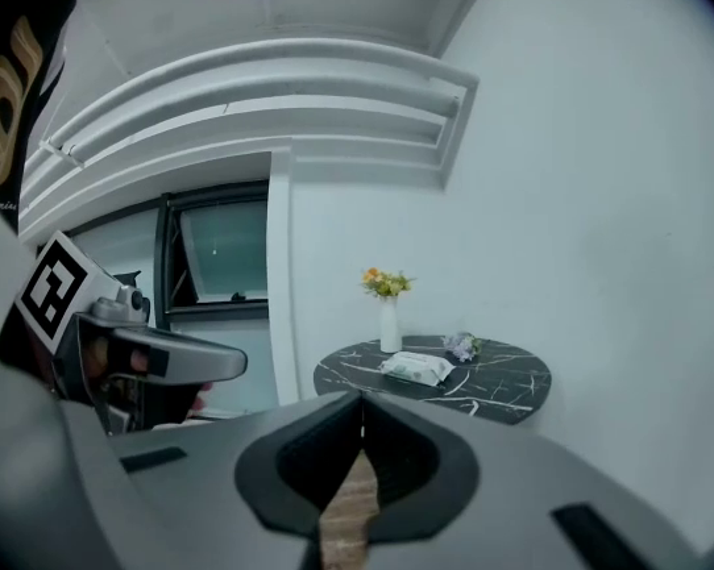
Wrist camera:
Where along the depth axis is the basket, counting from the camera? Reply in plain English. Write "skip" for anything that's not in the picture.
skip
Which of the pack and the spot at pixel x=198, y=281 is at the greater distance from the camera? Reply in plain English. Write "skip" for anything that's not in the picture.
The spot at pixel x=198, y=281 sits farther back.
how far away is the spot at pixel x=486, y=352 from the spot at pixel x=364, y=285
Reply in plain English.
The distance is about 21.9 in.
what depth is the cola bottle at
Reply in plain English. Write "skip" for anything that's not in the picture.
skip
